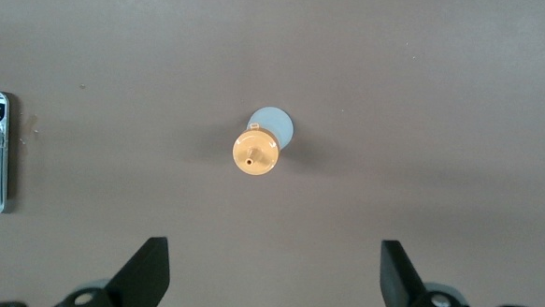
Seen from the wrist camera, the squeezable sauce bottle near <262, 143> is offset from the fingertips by 0.032 m to the left.
